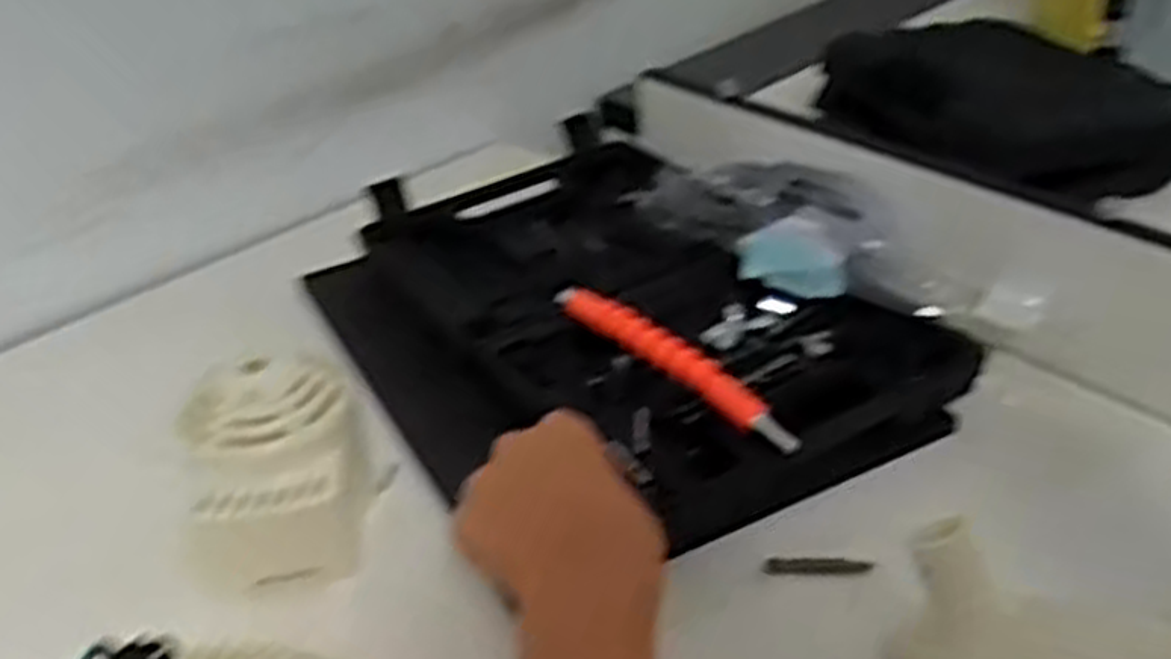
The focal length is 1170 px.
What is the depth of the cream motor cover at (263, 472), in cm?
54.6
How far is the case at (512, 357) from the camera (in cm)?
66.7
